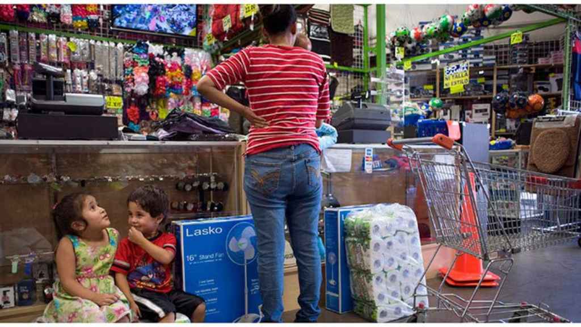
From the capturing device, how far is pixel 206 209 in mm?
2938

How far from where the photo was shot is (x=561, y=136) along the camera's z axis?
462cm

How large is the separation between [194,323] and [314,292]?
0.56 metres

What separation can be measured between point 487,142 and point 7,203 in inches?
139

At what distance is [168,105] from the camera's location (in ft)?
16.3

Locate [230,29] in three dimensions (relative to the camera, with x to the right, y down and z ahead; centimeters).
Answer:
(-61, -137, 443)

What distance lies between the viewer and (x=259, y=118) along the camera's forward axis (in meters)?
1.92

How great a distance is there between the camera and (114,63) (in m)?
4.60

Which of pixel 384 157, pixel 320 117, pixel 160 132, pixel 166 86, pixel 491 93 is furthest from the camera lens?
pixel 491 93

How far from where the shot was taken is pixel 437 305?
2.65 metres

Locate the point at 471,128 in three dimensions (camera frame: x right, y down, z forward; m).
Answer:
(1.48, -0.29, 3.55)

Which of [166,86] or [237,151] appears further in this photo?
[166,86]

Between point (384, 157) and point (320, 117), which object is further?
point (384, 157)

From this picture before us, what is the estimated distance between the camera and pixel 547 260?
3.97 m

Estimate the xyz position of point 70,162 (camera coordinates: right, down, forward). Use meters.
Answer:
(-1.27, 0.00, 2.51)

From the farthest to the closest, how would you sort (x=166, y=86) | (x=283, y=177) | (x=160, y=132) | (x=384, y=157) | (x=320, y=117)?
(x=166, y=86)
(x=384, y=157)
(x=160, y=132)
(x=320, y=117)
(x=283, y=177)

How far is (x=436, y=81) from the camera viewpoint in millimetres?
9484

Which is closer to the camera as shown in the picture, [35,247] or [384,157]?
[35,247]

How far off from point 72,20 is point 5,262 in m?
3.02

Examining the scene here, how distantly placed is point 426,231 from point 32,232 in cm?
277

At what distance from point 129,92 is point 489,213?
383cm

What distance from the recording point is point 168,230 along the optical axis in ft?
7.91

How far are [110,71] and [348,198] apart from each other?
2.92 m
